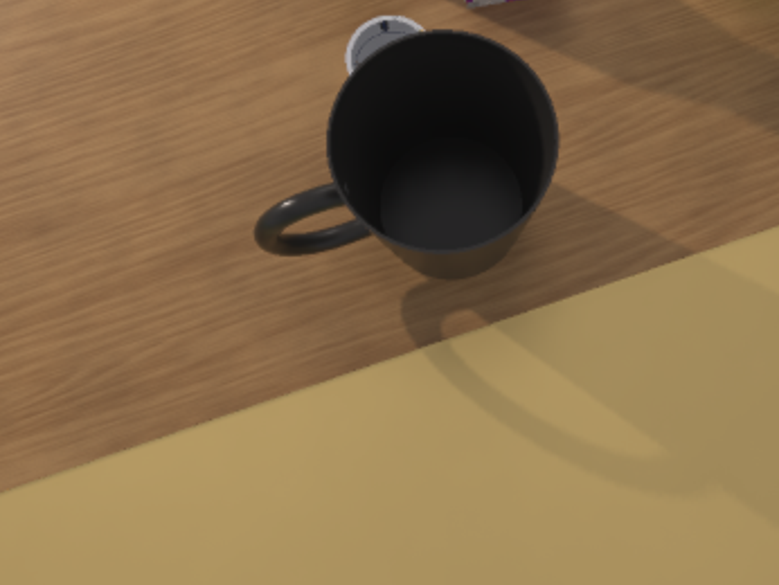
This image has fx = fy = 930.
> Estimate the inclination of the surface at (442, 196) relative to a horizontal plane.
0 degrees
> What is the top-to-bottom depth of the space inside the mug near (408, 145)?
10 cm
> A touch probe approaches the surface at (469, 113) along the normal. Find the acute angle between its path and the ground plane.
5 degrees
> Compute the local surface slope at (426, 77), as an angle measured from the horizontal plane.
86 degrees
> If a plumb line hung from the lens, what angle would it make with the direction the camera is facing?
10 degrees
